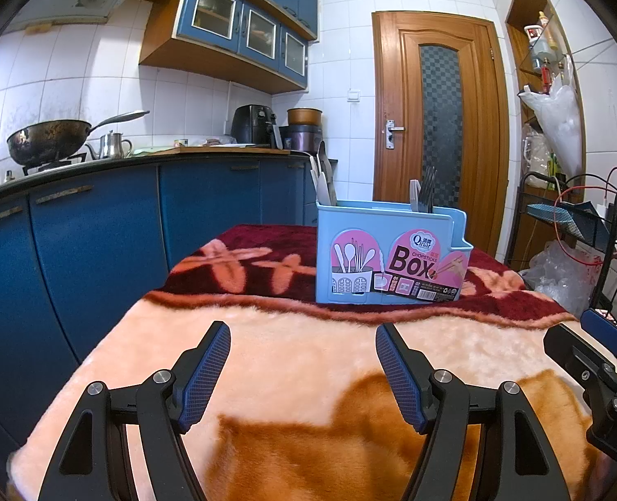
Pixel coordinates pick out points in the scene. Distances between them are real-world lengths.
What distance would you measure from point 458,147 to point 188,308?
1.550 meters

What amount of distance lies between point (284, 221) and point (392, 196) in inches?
26.92

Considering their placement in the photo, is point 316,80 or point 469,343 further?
point 316,80

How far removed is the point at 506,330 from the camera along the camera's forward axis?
201 mm

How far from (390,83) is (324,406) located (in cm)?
161.3

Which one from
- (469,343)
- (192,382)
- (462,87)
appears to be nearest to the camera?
(192,382)

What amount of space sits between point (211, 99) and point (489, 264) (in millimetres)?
1504

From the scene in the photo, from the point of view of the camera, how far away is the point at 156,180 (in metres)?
0.588

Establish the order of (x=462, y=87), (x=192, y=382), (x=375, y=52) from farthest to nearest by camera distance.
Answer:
(x=375, y=52)
(x=462, y=87)
(x=192, y=382)

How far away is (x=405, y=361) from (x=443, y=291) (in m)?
0.225

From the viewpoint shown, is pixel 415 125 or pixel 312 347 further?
pixel 415 125

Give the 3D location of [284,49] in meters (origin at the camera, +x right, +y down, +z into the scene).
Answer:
(-0.142, -1.240, 1.190)

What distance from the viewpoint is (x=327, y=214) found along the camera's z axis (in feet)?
0.809

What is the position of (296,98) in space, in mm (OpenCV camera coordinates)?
(-87, -1102, 1598)

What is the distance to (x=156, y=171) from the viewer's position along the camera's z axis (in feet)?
1.918

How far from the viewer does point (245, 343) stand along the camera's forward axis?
19.7cm

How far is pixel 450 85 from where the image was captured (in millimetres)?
1095

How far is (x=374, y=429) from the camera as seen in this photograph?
12.2cm

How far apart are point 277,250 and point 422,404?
0.374 m

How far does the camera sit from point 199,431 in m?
0.113

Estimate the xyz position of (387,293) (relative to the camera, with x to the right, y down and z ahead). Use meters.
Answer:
(0.086, 0.047, 0.265)

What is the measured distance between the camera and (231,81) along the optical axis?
1.272 m

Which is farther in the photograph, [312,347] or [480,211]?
[480,211]
